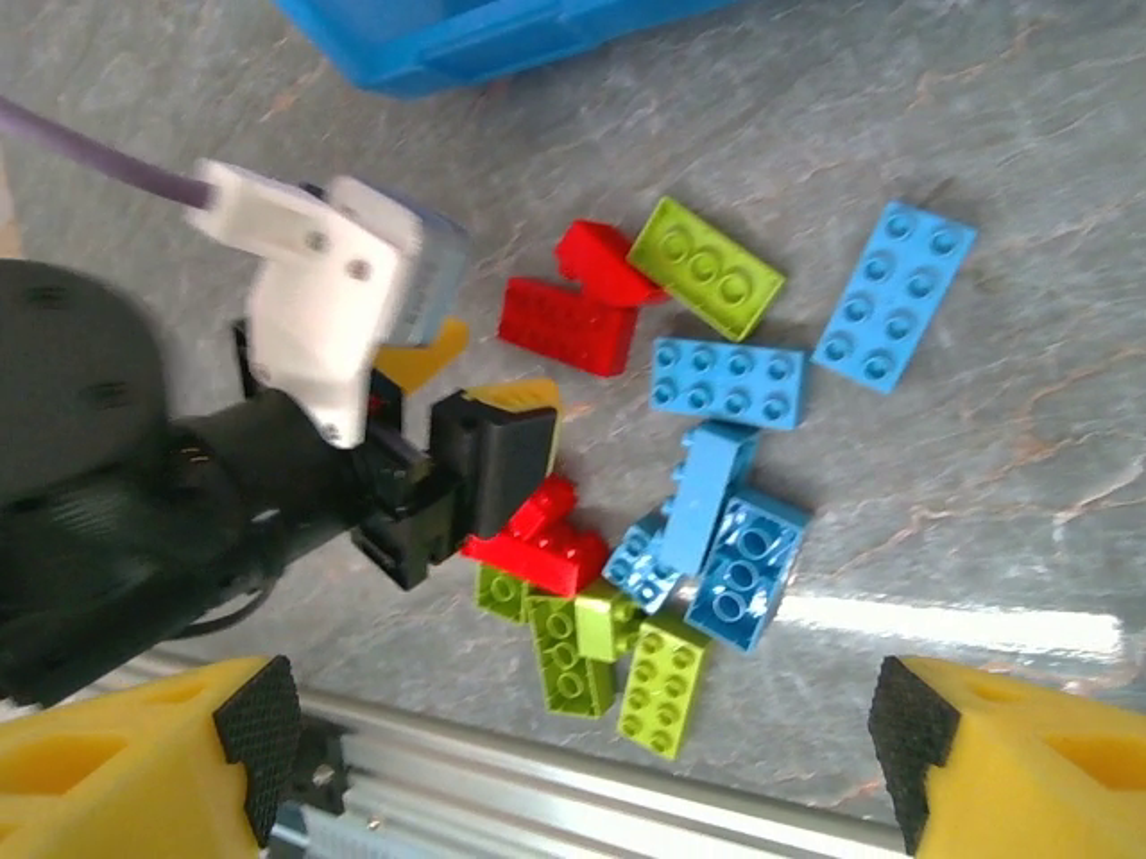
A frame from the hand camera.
A box must be placed so both the eight-stud blue brick @ x=761, y=528 and the lime green lego @ x=579, y=684 are to its left in the image. Which one should it sit just beside, the eight-stud blue brick @ x=761, y=528 or the lime green lego @ x=579, y=684?
(1) the lime green lego
(2) the eight-stud blue brick
Answer: 2
Want the light blue lego @ x=917, y=249 closer to the image centre? Push it from which side, right or left?
(1) left
(2) right
Answer: 2
If the photo were a map with north at the top, would the lime-green plastic brick @ x=683, y=251 be north of the eight-stud blue brick @ x=761, y=528?
(1) yes
(2) no
Answer: 1
In a mirrored copy of this image, which would be further right, the lime green lego @ x=579, y=684 or the eight-stud blue brick @ x=761, y=528?
(1) the lime green lego
(2) the eight-stud blue brick
Answer: 1
From the camera's view, is the claim 'the lime-green plastic brick @ x=683, y=251 is not right of the light blue lego @ x=917, y=249' mistaken?
(1) no
(2) yes
Answer: 1
